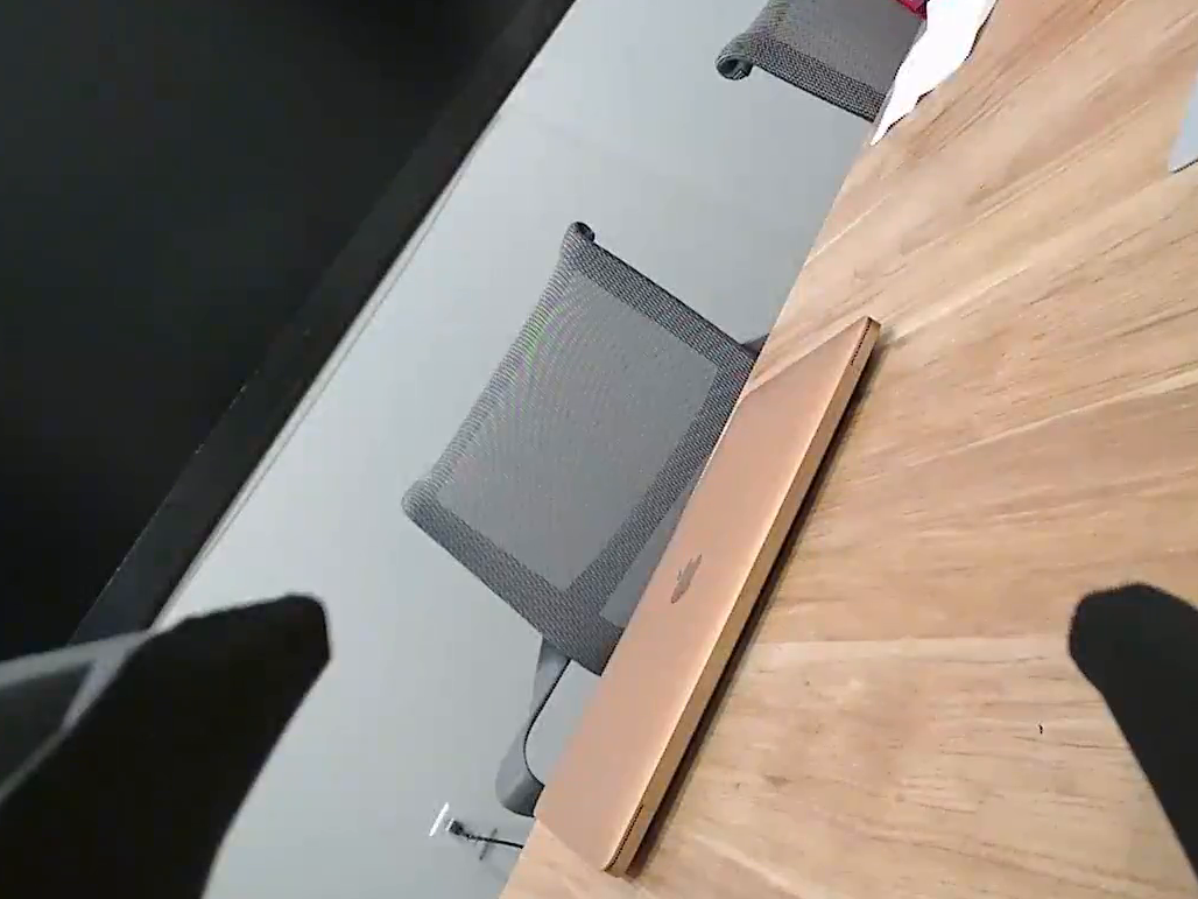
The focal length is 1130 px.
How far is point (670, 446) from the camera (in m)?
1.359
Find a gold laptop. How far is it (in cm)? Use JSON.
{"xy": [646, 745], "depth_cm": 52.8}
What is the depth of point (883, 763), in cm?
35.3
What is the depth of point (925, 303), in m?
0.573
